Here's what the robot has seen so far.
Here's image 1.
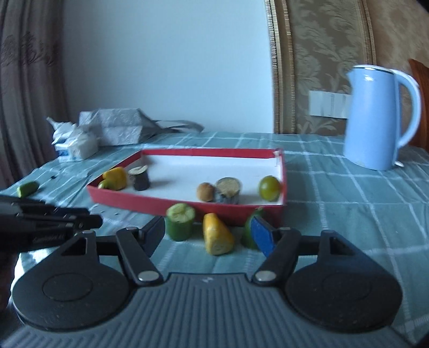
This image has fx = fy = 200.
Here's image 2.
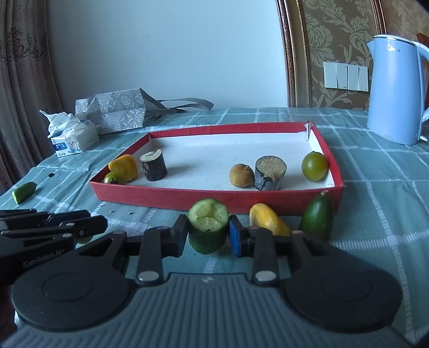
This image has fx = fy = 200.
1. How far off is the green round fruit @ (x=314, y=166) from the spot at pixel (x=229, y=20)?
It's about 0.652 meters.
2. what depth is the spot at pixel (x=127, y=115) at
I'd say 0.545 meters.
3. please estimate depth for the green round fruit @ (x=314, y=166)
About 0.210 meters from the camera.
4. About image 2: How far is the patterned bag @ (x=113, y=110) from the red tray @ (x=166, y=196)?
Straight line: 0.468 meters.
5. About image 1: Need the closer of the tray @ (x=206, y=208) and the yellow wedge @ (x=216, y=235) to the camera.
Should be the yellow wedge.
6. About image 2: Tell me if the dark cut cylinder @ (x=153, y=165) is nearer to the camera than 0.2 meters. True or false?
False
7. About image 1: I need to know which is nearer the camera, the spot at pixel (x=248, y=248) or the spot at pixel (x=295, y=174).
The nearer one is the spot at pixel (x=248, y=248).
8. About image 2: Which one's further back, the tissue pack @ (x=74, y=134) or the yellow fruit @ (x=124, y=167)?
The farther one is the tissue pack.
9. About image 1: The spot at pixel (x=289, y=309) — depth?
About 0.041 meters.
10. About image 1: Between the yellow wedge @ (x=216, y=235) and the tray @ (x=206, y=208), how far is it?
The distance is about 0.047 meters.
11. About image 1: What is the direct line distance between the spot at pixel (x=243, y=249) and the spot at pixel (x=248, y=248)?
Best guess: 0.005 meters.
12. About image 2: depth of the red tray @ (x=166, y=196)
I'd estimate 0.213 meters.
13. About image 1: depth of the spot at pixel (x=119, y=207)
Somewhere near 0.295 meters.
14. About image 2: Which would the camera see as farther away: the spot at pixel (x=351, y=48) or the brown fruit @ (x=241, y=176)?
The spot at pixel (x=351, y=48) lies farther out.
